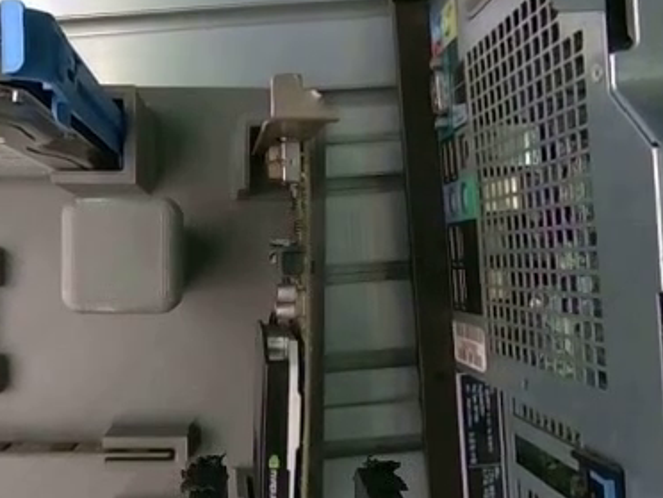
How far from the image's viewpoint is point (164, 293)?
6.62 inches

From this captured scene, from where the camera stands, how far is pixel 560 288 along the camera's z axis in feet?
0.679

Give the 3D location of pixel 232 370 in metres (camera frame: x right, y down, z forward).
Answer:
(-0.044, 0.054, 0.308)

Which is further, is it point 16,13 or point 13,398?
point 13,398

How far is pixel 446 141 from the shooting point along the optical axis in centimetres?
30.0

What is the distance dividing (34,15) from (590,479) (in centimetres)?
18.1

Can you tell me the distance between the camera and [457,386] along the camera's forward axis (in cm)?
30.8

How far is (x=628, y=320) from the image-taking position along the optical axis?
0.564ft

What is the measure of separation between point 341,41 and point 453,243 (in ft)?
0.341

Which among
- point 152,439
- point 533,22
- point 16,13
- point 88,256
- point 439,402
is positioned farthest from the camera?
point 439,402

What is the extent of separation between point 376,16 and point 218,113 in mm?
84

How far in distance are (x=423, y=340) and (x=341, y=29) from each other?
0.143m

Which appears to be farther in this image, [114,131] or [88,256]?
[114,131]

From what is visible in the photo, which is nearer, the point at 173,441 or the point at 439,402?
the point at 173,441

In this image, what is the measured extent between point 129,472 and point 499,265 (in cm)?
18.0

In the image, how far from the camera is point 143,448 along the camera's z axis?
27.9cm

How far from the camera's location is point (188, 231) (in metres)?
0.306

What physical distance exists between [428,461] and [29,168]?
0.675ft

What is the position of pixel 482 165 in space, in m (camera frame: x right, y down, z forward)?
(0.054, -0.030, 0.263)

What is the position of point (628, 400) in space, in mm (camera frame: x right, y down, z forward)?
(71, 36, 174)

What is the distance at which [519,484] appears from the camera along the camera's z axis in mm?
299

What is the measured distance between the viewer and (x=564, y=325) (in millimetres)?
207

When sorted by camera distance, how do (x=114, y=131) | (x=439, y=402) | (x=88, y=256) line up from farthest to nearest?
(x=439, y=402) → (x=114, y=131) → (x=88, y=256)
